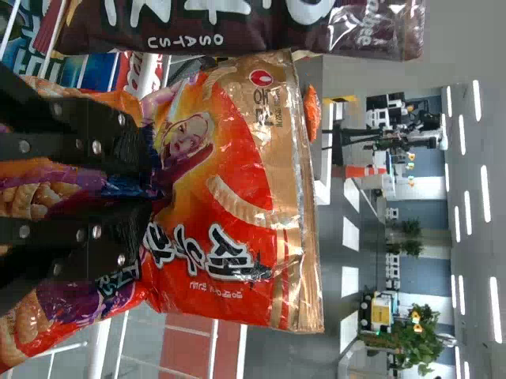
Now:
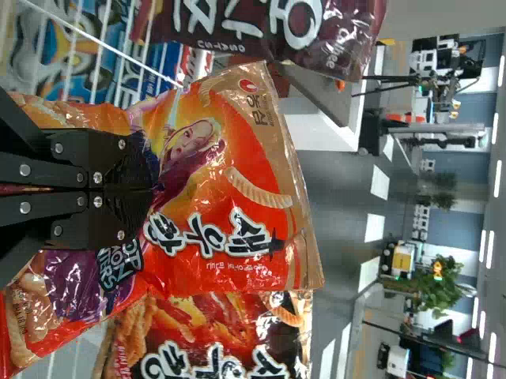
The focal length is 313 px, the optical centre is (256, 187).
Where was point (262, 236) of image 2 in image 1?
moved
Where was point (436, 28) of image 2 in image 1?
[392, 84]
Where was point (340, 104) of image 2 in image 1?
[311, 156]
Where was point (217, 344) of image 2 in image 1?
out of view
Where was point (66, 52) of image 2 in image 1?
out of view
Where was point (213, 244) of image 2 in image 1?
moved
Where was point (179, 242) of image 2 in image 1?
moved
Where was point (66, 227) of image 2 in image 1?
on the gripper
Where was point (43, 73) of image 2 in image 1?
out of view
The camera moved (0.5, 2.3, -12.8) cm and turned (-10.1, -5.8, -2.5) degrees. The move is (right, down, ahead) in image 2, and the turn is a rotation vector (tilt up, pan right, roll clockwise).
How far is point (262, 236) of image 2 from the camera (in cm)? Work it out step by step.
In image 1: it moved, so can't triangulate
Estimated depth ≈ 18.7 cm
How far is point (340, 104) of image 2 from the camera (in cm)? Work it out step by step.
In image 1: (311, 156)
Lens distortion: small
Without the rotation = (311, 156) rotated by (10.1, 5.8, 2.5) degrees = (350, 101)
Shift in x = 350 - 340 = 10 px
Pixels from centre = 350 - 256 = 94 px
Depth = (focal length × move right - pixels from centre × move ahead) / shift = (313 × 0.5 - 94 × (-12.8)) / 10 = (156.5 - (-1203.2)) / 10 = 1359.7 / 10 = 136.0 cm
